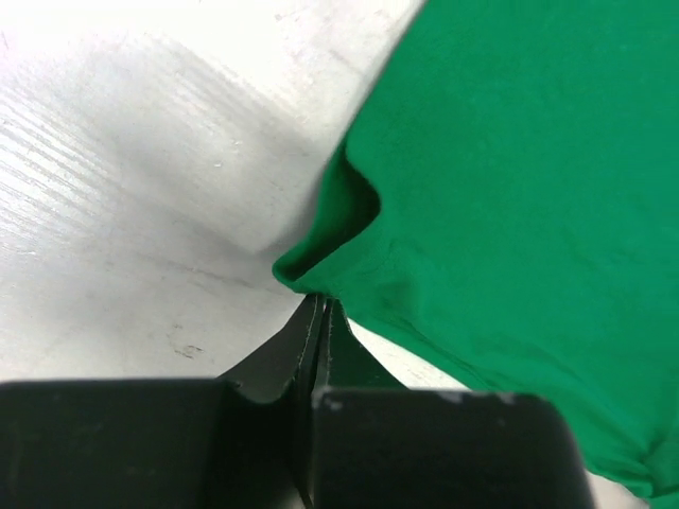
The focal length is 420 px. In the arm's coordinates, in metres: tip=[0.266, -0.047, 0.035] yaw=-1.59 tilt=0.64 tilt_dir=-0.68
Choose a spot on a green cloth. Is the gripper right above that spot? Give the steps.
Green cloth: pixel (495, 228)
Spot straight below the gripper: (305, 285)
Gap right in the image ≈ 0.100 m
Gap up in the image ≈ 0.009 m
Image right, in the arm's axes = (cos(yaw), sin(yaw)) = (cos(-1.59), sin(-1.59)) = (-0.019, -1.000)
Image up, in the arm's axes = (-sin(yaw), cos(yaw)) = (1.000, -0.019)
Move = gap right * image right + gap up * image up = 0.100 * (-0.019, -1.000) + 0.009 * (1.000, -0.019) = (0.007, -0.100) m
Goal = tip + move = (0.266, -0.047) + (0.007, -0.100) = (0.273, -0.147) m
Length of the move = sqrt(0.007^2 + (-0.100)^2) = 0.100 m
Lined up (within 0.02 m)? 0.100 >= 0.02, so no
